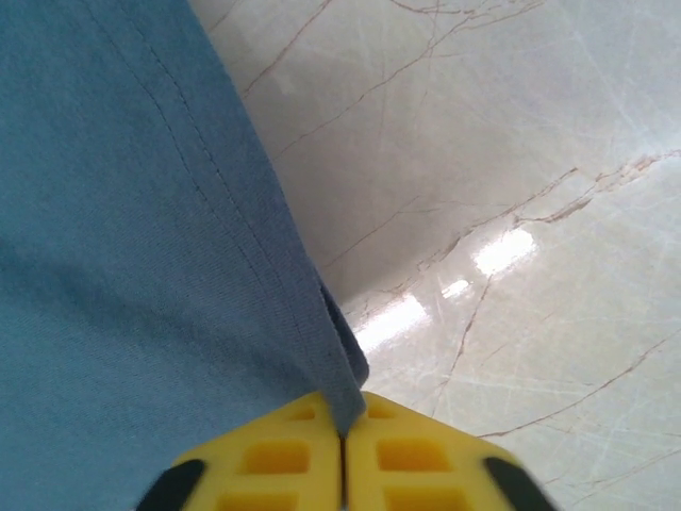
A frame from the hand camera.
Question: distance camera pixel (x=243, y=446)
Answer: Maybe 6.7 centimeters.

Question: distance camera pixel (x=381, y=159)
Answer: Maybe 10.7 centimeters.

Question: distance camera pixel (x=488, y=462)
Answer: Maybe 6.1 centimeters.

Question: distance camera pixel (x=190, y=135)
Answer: Maybe 10.4 centimeters.

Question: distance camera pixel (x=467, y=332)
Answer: Maybe 12.3 centimeters.

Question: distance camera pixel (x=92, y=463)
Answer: Maybe 14.9 centimeters.

